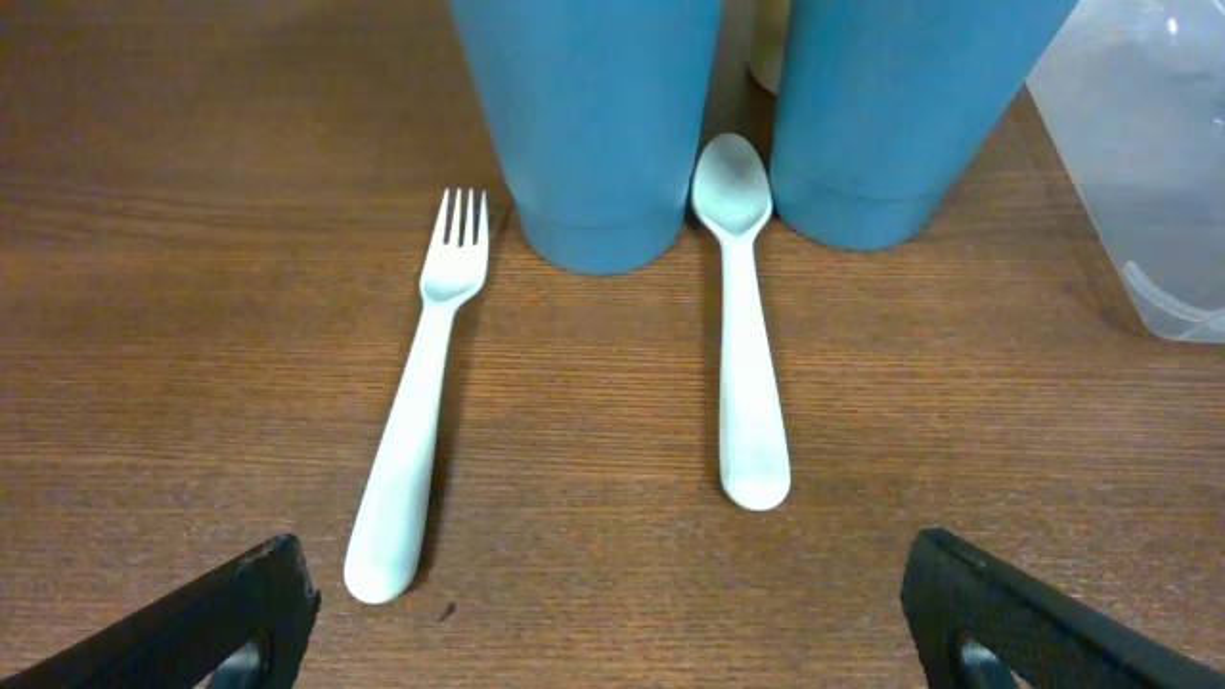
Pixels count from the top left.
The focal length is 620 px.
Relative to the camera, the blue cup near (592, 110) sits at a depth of 181mm.
